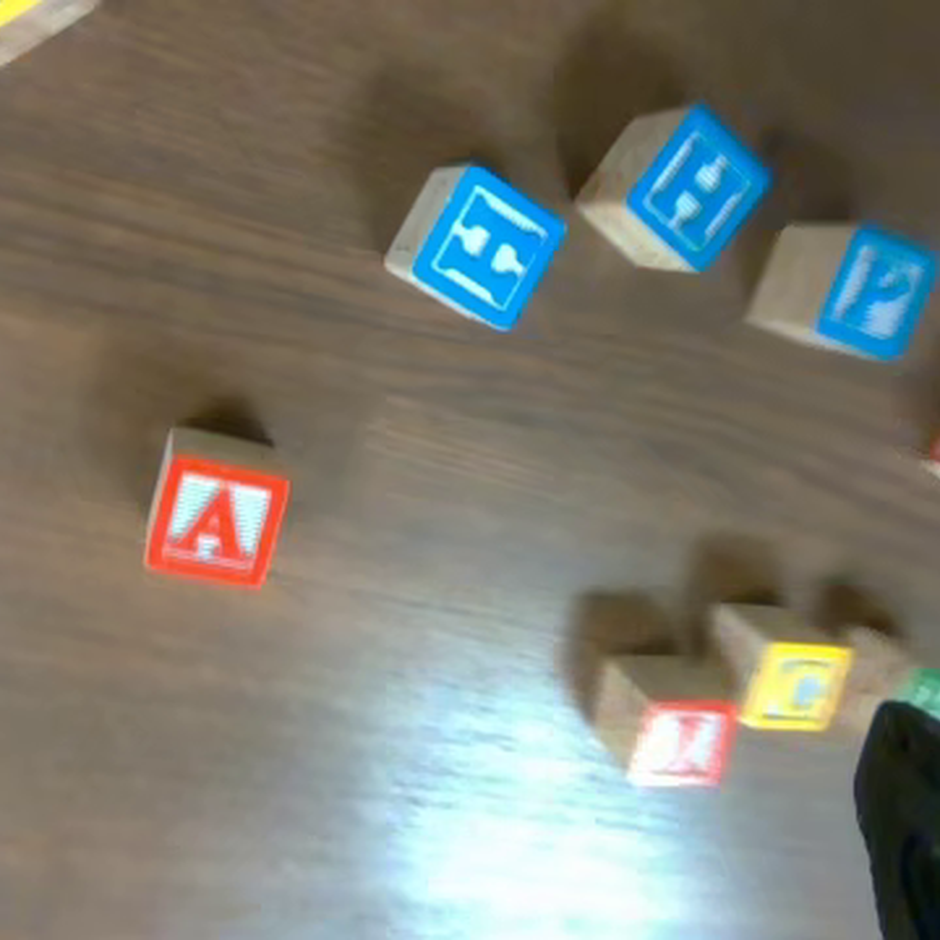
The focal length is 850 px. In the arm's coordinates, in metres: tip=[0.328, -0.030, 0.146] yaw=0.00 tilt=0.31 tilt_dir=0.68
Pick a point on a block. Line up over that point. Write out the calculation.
Block: at (218, 513)
Where the gripper would land: (263, 482)
Gap right in the image ≈ -0.012 m
Gap up in the image ≈ -0.008 m
Image right, in the arm's axes = (cos(yaw), sin(yaw)) = (cos(0.00), sin(0.00)) = (1.000, 0.000)
Image up, in the arm's axes = (-sin(yaw), cos(yaw)) = (0.000, 1.000)
Move = gap right × image right + gap up × image up = -0.012 × (1.000, 0.000) + (-0.008) × (0.000, 1.000) = (-0.012, -0.008) m
Goal = tip + move = (0.328, -0.030) + (-0.012, -0.008) = (0.316, -0.038) m
Length of the move = √((-0.012)² + (-0.008)²) = 0.014 m
Lined up before moving (within 0.02 m)? 0.014 < 0.02, so yes
